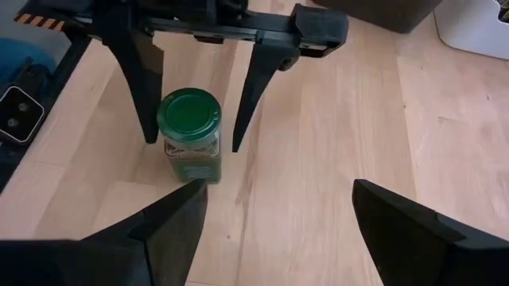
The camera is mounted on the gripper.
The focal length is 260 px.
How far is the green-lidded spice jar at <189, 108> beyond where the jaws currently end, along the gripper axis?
8.3 centimeters.
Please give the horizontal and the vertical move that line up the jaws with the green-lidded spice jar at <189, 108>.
Left 5.7 centimeters, up 1.5 centimeters.
